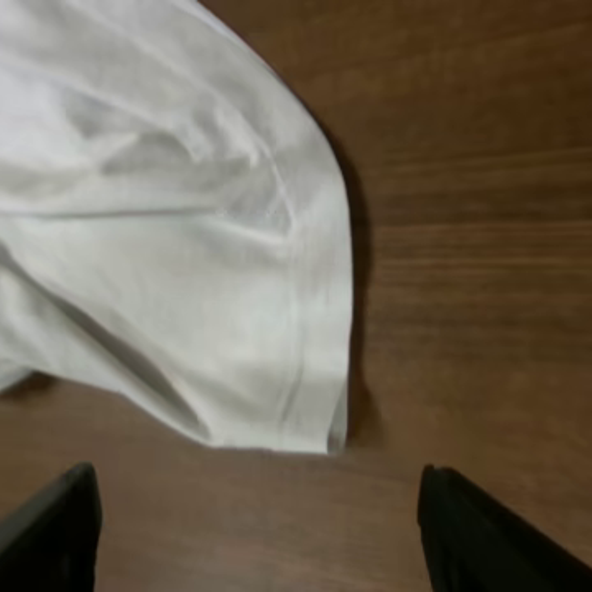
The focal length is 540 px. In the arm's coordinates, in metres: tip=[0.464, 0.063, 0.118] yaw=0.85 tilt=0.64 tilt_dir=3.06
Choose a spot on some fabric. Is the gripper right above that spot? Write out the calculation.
Fabric: at (48, 191)
Spot straight below the gripper: (402, 406)
Error right in the picture ≈ -0.192 m
Error up in the picture ≈ 0.106 m
Picture right, in the arm's axes = (cos(yaw), sin(yaw)) = (cos(0.85), sin(0.85)) = (0.660, 0.751)
Picture up, in the arm's axes = (-sin(yaw), cos(yaw)) = (-0.751, 0.660)
Move = error right · picture right + error up · picture up = -0.192 · (0.660, 0.751) + 0.106 · (-0.751, 0.660) = (-0.206, -0.074) m
Target = tip + move = (0.464, 0.063) + (-0.206, -0.074) = (0.258, -0.011) m
Length of the move = √((-0.206)² + (-0.074)²) = 0.219 m
Lined up (within 0.02 m)? 0.219 ≥ 0.02, so no
